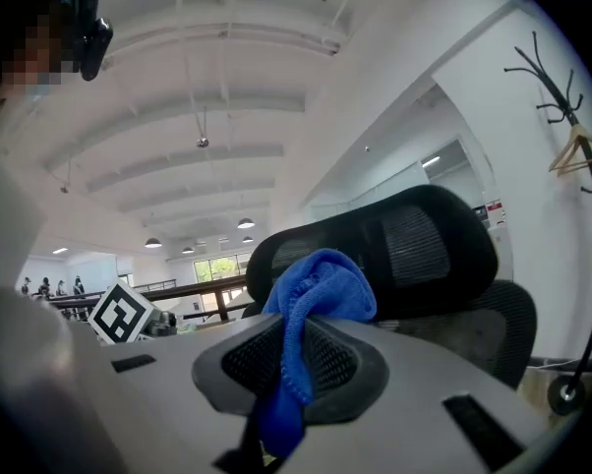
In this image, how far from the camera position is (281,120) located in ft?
8.370

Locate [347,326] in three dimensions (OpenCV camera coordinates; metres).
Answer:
(0.031, 0.053, 0.077)

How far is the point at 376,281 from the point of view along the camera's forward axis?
0.184 metres

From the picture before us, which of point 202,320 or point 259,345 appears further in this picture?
point 202,320

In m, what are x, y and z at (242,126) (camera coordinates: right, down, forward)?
(-1.041, -2.188, 2.462)

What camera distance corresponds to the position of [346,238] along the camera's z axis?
0.756 ft

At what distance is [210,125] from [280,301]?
3.374 metres

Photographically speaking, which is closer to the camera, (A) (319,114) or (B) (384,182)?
(A) (319,114)

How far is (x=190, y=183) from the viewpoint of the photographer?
3.499 meters

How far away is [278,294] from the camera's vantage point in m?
0.109

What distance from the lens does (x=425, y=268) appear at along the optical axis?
139 millimetres

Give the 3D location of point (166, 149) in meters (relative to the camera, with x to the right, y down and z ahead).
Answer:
(-2.764, -1.902, 2.332)

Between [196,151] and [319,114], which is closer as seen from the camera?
[319,114]

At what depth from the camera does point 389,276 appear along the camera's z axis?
0.563ft

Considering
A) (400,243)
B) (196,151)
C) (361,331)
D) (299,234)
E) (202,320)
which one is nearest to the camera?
(361,331)

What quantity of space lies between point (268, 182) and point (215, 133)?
2224 millimetres

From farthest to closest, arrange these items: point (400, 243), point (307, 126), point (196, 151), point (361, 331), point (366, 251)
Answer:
point (196, 151) > point (307, 126) > point (366, 251) > point (400, 243) > point (361, 331)

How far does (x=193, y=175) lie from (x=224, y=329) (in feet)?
14.689

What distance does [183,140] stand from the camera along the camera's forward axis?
230.6 centimetres

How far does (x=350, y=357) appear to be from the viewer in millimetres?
56

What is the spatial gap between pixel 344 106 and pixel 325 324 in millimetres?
2191
